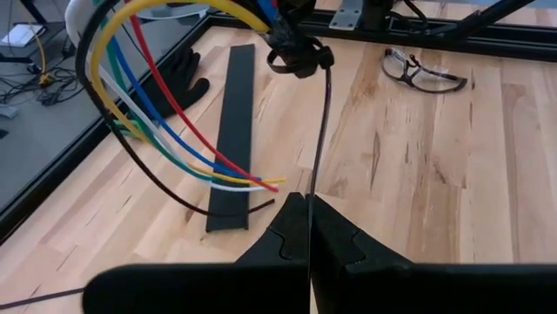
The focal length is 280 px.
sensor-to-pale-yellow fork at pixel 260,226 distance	pale-yellow fork not visible
distance between the point at 44,189 and the point at 89,109	182 cm
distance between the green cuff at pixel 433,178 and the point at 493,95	not visible
camera range to the point at 459,58	49 cm
can see the black flat strip	Y
